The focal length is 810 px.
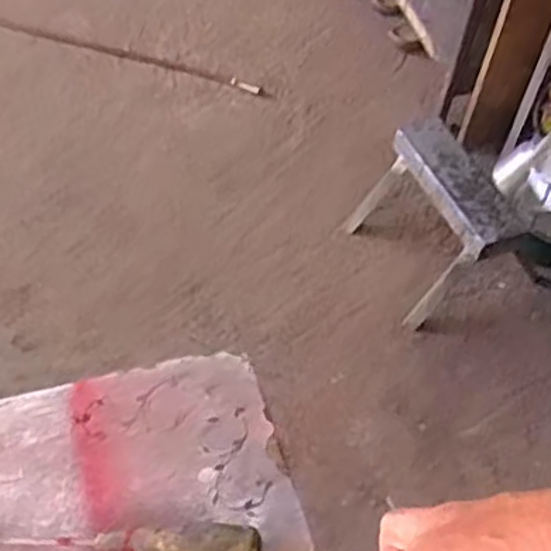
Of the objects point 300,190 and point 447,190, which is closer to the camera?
point 447,190

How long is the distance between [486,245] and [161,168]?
0.820 m

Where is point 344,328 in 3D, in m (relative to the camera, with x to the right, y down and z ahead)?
(0.128, 0.099, 1.520)

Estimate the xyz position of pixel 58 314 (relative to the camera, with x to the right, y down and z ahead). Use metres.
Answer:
(-0.395, 0.071, 1.493)

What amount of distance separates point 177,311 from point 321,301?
10.76 inches

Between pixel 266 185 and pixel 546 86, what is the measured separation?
598mm

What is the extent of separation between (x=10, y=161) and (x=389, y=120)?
825 millimetres

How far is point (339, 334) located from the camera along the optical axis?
1.510m

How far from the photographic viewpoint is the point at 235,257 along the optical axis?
159.8cm

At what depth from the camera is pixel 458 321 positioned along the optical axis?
1533mm

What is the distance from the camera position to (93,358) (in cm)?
143.4

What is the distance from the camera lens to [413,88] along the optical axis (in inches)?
73.09

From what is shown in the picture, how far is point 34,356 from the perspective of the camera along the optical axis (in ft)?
4.705

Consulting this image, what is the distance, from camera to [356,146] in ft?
5.882

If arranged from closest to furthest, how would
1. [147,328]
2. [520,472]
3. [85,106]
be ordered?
[520,472] → [147,328] → [85,106]

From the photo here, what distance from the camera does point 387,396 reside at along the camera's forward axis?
4.674 feet

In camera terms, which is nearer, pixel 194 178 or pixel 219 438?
pixel 219 438

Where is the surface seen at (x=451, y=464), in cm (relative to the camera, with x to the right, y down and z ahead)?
(29.0, 31.1, 133.6)

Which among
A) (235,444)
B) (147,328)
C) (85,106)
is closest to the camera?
(235,444)

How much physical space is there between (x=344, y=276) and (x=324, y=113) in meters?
0.463

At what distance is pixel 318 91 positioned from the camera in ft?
6.278

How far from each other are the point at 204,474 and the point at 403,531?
11.28 inches

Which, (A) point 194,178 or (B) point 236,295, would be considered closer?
(B) point 236,295
